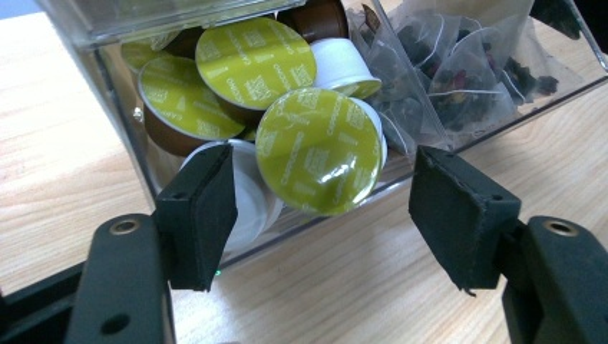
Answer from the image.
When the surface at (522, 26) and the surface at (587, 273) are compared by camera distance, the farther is the surface at (522, 26).
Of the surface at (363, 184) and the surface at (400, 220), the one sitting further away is the surface at (400, 220).
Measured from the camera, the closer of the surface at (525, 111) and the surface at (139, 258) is the surface at (139, 258).
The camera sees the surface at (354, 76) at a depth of 15.3 cm.
